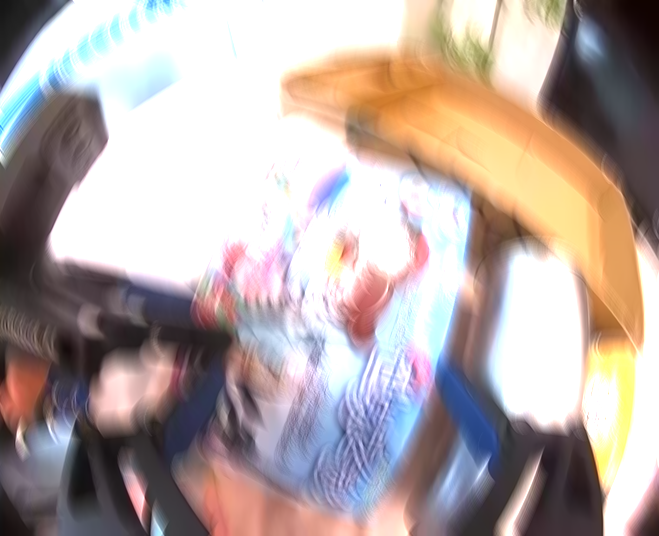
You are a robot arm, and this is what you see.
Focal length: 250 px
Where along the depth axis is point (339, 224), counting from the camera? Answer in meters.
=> 0.125 metres
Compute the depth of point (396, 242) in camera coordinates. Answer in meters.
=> 0.120 metres
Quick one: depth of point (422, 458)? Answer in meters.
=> 0.129 metres
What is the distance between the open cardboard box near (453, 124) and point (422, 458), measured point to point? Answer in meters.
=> 0.400 metres
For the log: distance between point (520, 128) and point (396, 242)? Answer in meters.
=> 0.415 metres
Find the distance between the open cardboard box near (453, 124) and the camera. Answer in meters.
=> 0.289 metres
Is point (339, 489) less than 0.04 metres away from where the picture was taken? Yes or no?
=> no
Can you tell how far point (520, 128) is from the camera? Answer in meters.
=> 0.280 metres
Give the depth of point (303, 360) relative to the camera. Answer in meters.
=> 0.109 metres
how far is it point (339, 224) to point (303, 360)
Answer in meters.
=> 0.067 metres
